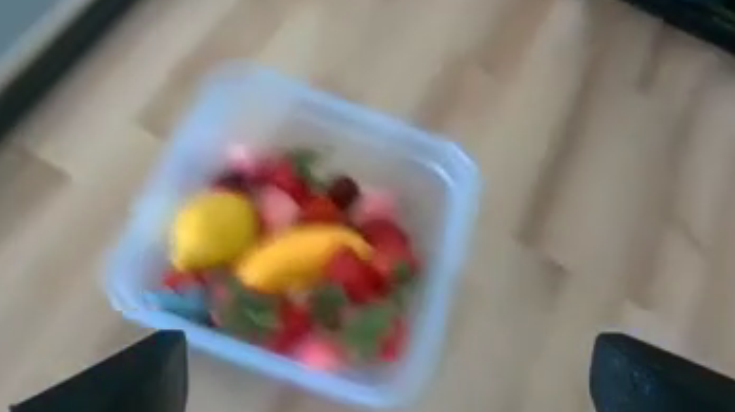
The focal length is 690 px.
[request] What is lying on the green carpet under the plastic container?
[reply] The container isn't on green carpet; it sits on a light brown surface with a wood-plank look.
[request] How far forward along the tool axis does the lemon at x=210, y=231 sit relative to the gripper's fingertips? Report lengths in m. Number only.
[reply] 0.292
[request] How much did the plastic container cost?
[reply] I can't tell what the container cost just by looking at it.
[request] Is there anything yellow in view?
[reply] Yes, there is a rounded yellow item that looks like a lemon.
